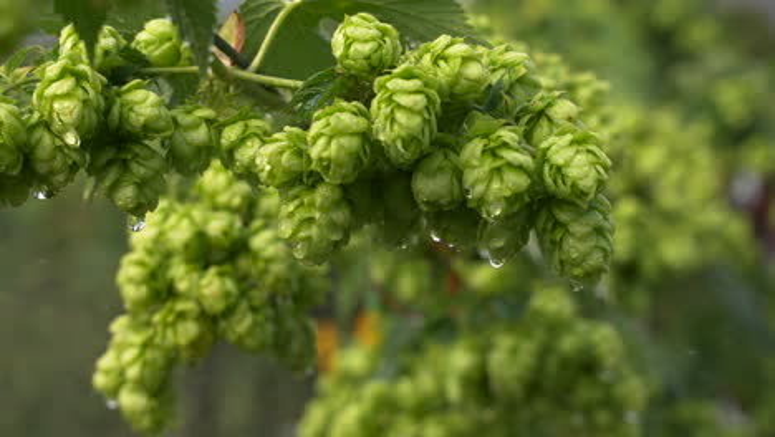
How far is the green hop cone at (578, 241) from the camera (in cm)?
77.2
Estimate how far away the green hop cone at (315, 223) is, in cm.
77.4
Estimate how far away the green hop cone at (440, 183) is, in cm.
76.7
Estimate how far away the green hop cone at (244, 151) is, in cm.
80.4
